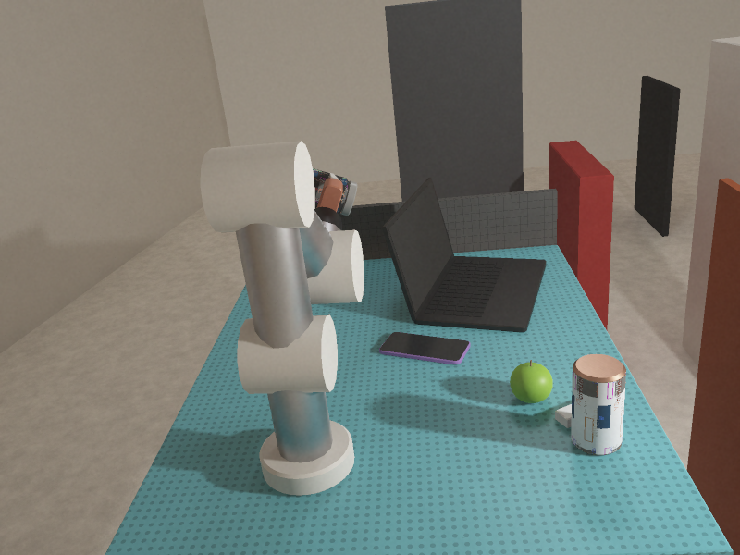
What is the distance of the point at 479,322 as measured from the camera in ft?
4.04

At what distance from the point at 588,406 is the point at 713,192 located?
189.6cm

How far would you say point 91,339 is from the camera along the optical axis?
3498 mm

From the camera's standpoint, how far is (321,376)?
810mm

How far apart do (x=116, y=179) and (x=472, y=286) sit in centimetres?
362.4

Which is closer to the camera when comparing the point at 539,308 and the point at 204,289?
the point at 539,308

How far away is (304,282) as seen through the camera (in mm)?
808

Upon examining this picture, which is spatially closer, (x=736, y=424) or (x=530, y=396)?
(x=530, y=396)

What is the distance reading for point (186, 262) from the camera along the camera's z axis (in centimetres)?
438.8

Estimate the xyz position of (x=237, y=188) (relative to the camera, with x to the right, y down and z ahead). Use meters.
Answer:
(-0.145, -0.097, 0.726)

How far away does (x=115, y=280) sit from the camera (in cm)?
421.9

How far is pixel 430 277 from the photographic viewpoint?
1374 mm

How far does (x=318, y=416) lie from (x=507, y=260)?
0.75m

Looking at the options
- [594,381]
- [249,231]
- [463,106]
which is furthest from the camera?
[463,106]

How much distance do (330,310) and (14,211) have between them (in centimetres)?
286.1

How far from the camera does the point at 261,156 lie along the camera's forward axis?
2.397ft

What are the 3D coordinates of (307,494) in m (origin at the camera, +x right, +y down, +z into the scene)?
(-0.082, 0.284, 0.871)
